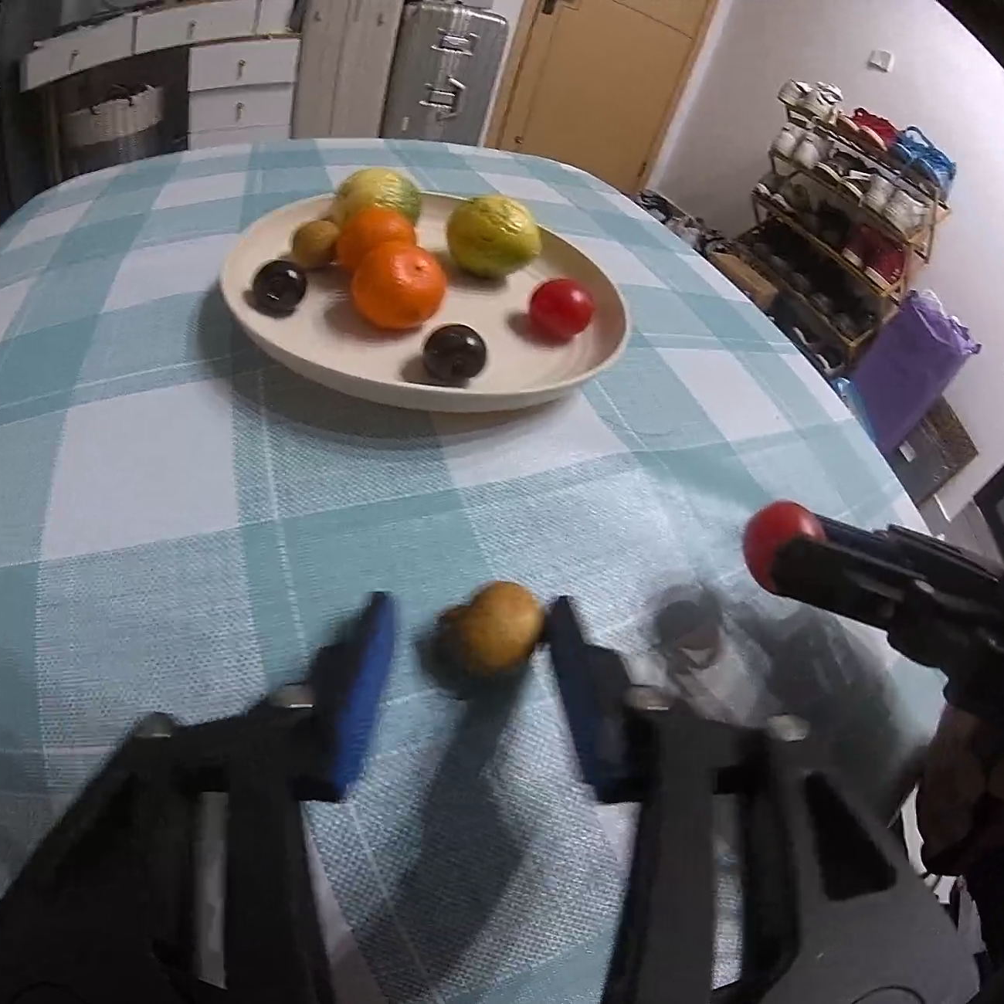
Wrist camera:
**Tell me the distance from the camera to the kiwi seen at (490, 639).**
11.3 cm

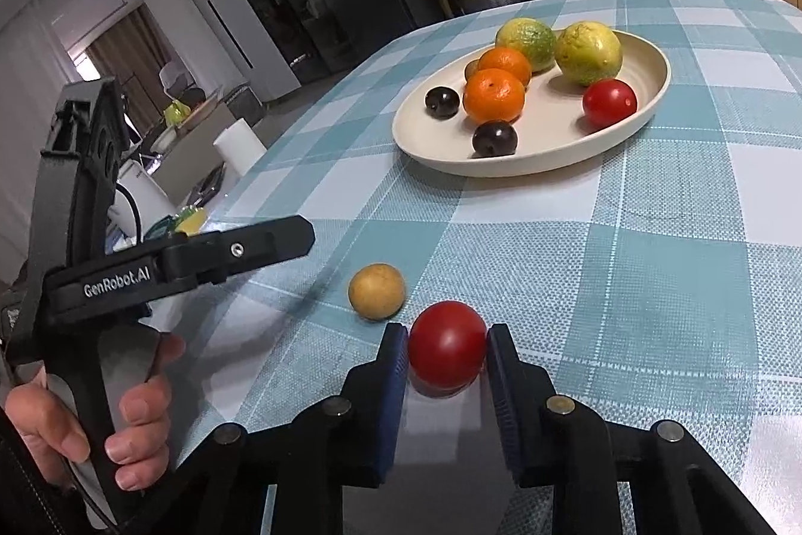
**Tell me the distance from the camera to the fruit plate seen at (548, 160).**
17.0 cm

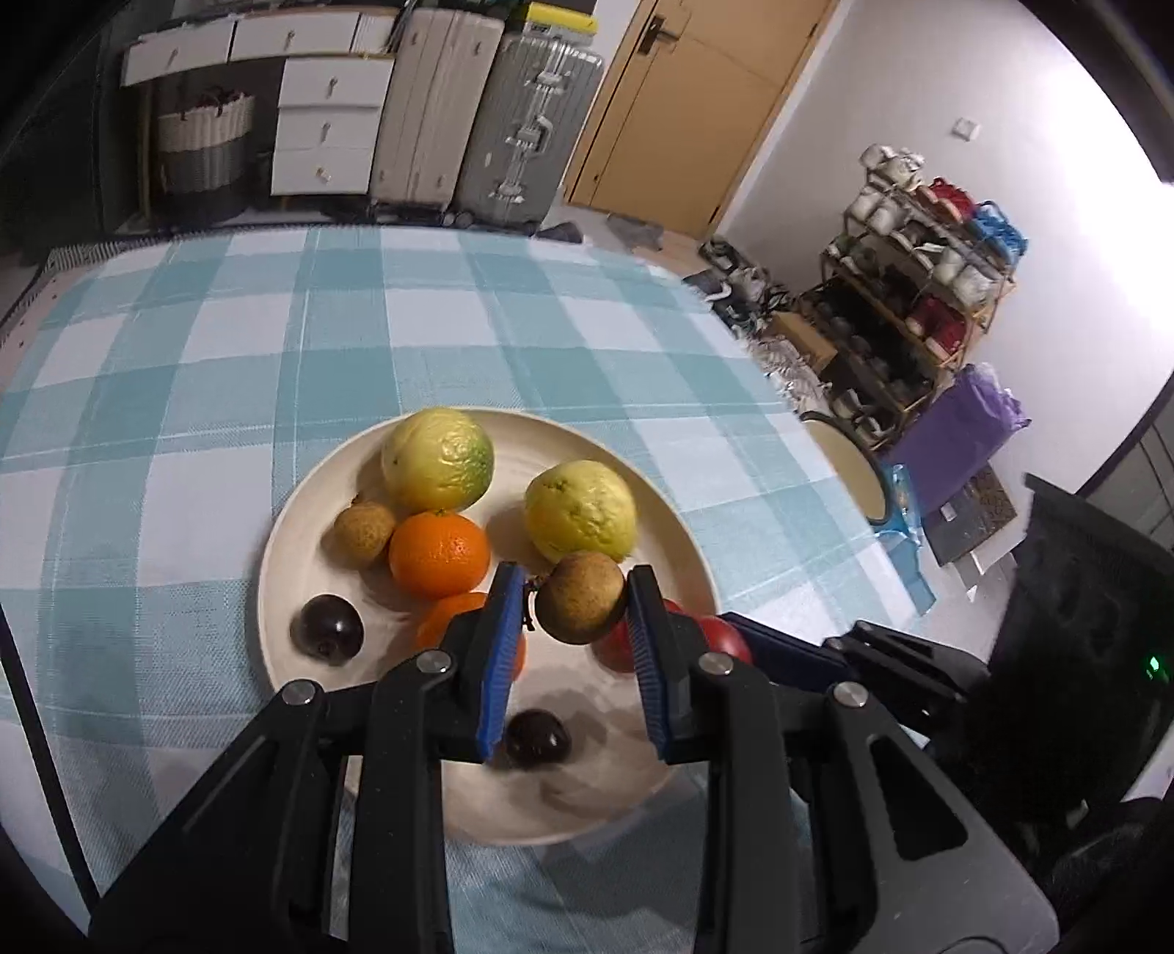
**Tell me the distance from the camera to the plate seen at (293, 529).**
15.8 cm

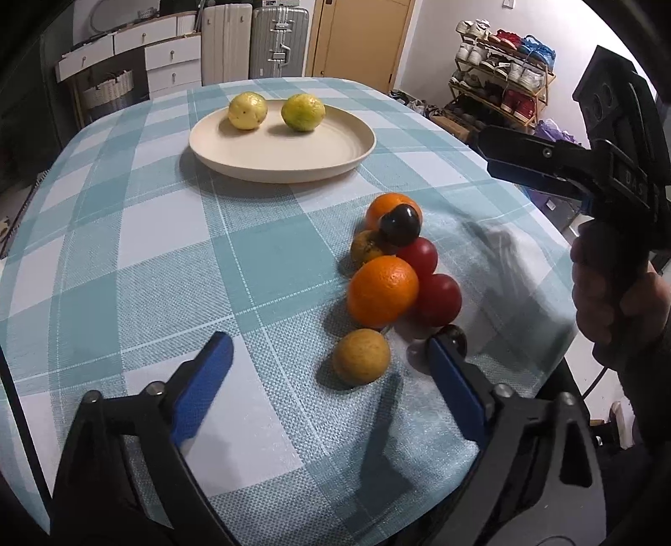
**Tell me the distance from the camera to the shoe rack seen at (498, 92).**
112.5 cm

